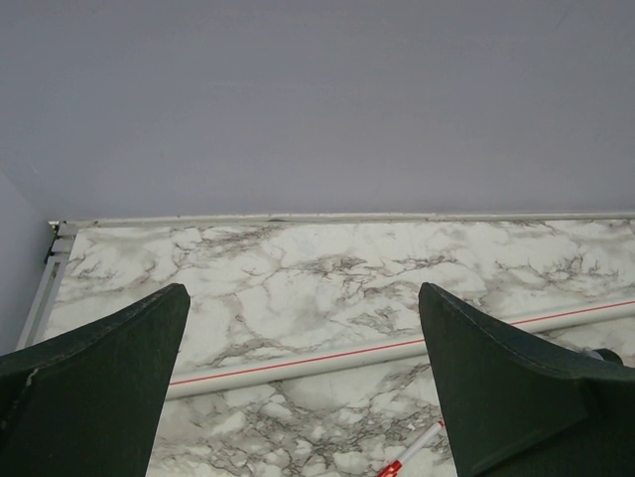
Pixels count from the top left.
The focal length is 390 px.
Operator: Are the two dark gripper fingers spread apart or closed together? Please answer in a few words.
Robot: Spread apart.
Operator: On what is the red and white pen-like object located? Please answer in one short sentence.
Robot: The red and white pen-like object is on the white surface with grey veining.
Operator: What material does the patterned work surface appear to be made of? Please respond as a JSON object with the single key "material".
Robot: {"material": "marble"}
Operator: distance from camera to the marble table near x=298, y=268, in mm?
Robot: roughly 575 mm
